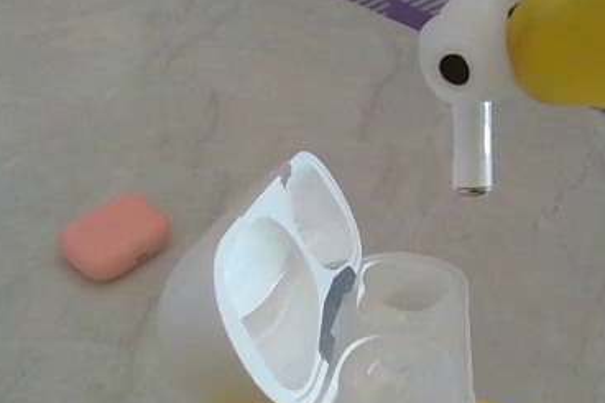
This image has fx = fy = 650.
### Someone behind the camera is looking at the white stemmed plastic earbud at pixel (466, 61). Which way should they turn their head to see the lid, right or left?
Left.

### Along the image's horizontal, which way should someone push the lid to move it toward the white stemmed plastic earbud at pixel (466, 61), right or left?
Right.

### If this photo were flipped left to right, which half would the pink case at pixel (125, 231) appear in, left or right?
Right.

